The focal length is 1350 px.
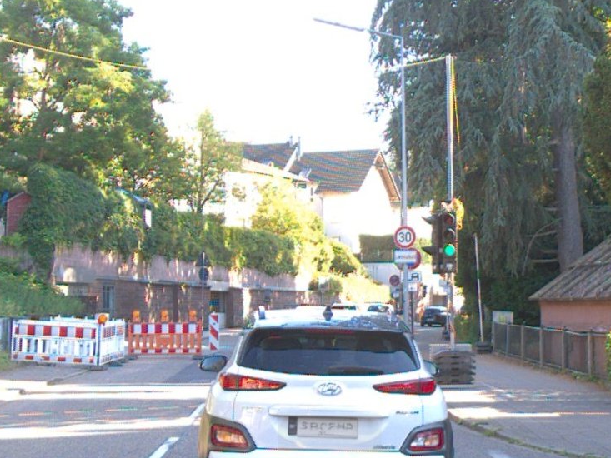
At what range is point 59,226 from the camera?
51.4 metres

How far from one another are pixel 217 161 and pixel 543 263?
35030mm

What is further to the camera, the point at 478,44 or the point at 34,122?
the point at 34,122

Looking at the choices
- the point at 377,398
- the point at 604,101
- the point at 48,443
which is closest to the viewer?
the point at 377,398

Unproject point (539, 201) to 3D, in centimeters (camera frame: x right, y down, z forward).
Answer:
(791, -91, 4533)

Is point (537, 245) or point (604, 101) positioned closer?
point (604, 101)

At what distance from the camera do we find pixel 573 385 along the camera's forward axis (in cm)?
2444

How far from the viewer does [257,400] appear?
8.67 m

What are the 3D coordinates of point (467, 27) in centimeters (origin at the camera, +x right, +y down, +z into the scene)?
(539, -637, 4499)

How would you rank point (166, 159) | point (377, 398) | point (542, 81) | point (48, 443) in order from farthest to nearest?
point (166, 159) > point (542, 81) > point (48, 443) > point (377, 398)

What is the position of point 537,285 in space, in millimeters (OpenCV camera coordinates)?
(7221, 1672, 41593)

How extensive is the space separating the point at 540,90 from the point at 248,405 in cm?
2777

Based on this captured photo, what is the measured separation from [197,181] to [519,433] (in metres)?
58.6

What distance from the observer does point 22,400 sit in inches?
925

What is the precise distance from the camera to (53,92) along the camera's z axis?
5744 centimetres

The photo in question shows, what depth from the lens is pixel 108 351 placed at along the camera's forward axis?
3488cm

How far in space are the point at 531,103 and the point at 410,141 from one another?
4.33 metres

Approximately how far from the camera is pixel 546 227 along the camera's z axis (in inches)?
1749

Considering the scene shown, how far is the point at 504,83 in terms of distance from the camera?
130 feet

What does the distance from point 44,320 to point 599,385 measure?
19990 millimetres

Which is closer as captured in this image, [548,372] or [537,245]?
[548,372]

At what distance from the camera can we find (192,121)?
263ft

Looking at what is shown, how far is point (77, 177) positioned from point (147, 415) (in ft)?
116
